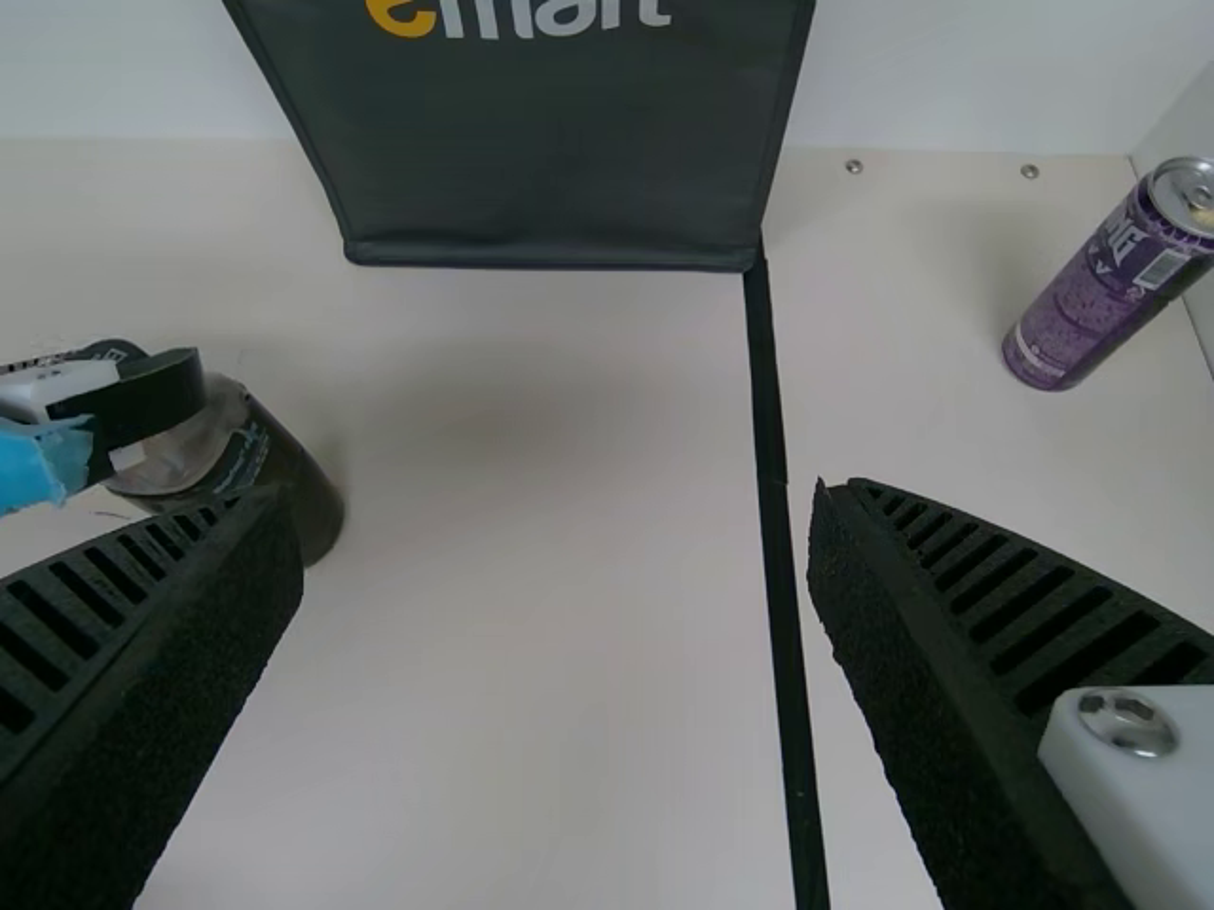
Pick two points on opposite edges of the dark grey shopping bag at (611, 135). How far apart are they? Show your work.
Physical span ≈ 28.7 cm
Opposite edges: (298, 135), (782, 135)
Apparent span = 782 − 298 = 484 px
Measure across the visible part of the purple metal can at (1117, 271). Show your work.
Physical span ≈ 5.3 cm
Opposite edges: (1087, 243), (1160, 310)
Apparent span = √((1160 − 1087)² + (310 − 243)²) = 99 px
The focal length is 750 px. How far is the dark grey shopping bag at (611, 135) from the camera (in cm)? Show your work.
Depth = focal length × physical span / apparent span = 750 × 28.7 / 484 = 44.5 cm
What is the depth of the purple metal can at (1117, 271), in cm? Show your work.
Depth = focal length × physical span / apparent span = 750 × 5.3 / 99 = 40.2 cm
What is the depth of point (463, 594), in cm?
43.4
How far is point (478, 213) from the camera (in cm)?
49.7
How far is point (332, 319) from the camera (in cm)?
51.4
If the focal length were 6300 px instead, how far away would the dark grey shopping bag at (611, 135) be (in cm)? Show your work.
Depth = focal length × physical span / apparent span = 6300 × 28.7 / 484 = 373.6 cm
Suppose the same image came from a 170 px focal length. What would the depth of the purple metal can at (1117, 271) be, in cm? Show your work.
Depth = focal length × physical span / apparent span = 170 × 5.3 / 99 = 9.1 cm
